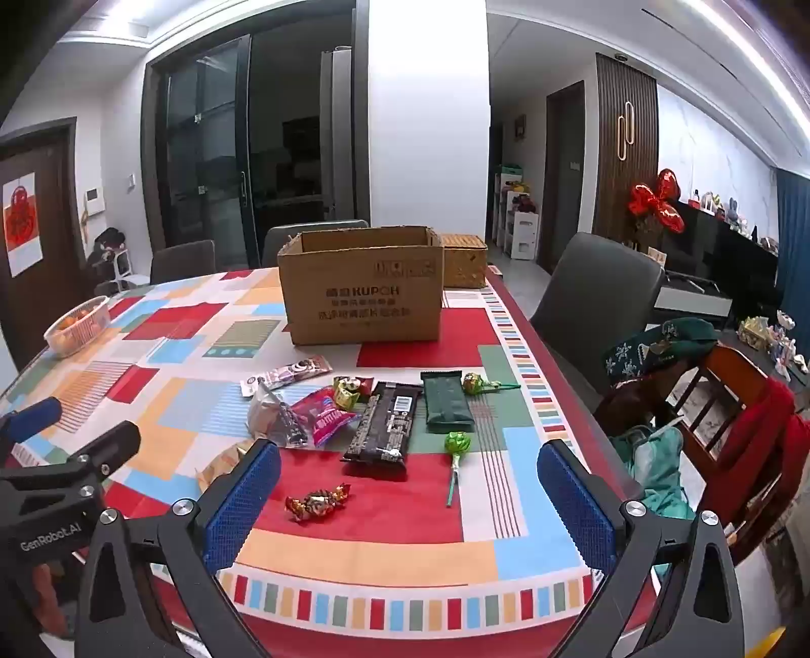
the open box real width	229mm
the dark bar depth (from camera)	307mm
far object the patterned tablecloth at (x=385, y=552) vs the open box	the open box
